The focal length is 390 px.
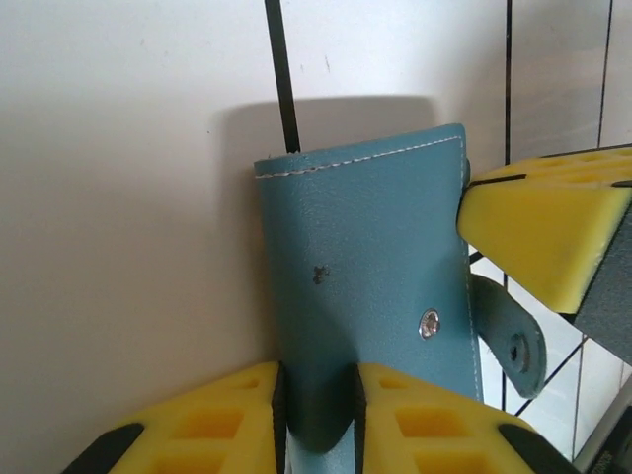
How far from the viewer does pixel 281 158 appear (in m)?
0.08

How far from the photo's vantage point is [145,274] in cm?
7.5

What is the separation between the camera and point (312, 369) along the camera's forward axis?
85mm

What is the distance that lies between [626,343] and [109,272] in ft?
0.38

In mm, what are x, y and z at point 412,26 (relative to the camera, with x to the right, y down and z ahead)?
(27, -59, 108)

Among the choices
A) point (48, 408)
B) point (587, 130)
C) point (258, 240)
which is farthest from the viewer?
point (587, 130)

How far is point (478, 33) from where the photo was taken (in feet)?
0.42

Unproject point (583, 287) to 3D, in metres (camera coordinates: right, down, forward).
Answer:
(0.065, 0.012, 0.093)

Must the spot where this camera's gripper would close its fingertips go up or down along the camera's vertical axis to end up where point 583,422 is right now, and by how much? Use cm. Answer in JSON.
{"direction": "down", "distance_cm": 9.8}

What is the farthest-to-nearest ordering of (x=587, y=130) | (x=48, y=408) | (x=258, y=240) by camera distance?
(x=587, y=130)
(x=258, y=240)
(x=48, y=408)

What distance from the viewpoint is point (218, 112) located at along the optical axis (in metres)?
0.08

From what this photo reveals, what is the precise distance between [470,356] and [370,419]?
0.07 m

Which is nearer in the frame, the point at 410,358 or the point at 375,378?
the point at 375,378

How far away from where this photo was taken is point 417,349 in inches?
4.09

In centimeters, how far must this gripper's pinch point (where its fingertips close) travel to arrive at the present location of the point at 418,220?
4.6

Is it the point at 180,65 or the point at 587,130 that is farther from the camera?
the point at 587,130

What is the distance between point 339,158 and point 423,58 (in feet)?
0.18

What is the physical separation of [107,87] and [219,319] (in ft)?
0.16

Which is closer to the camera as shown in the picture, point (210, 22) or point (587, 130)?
point (210, 22)

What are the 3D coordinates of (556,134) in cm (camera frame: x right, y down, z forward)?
(11.0, -4.7, 17.5)

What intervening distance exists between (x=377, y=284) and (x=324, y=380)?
2.5 centimetres

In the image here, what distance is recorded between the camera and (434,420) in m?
0.07

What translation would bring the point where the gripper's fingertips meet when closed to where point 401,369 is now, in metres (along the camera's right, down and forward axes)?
(0.021, 0.000, 0.007)

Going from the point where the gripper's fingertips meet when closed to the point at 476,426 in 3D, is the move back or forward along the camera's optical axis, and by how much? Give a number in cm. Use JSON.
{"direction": "back", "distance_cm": 3.1}

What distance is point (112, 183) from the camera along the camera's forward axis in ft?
0.23

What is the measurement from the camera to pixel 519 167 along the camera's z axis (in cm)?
12.9

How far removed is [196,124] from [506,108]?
0.395ft
